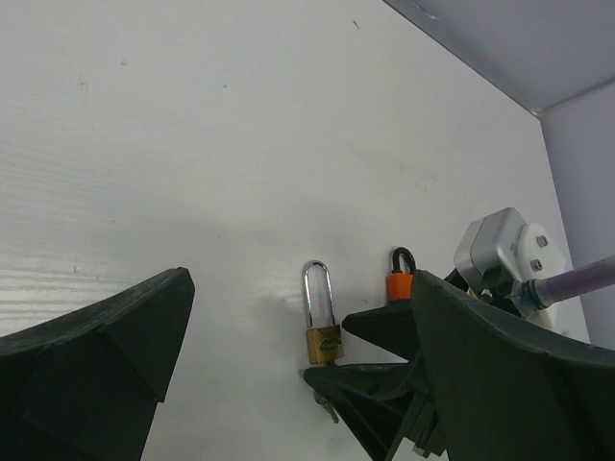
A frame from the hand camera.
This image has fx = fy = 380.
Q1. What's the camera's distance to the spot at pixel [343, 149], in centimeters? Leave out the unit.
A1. 37.6

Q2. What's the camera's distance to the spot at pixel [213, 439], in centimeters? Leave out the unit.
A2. 23.5

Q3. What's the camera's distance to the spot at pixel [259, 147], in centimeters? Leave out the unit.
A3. 31.1

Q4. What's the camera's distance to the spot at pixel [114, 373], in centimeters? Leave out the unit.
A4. 9.4

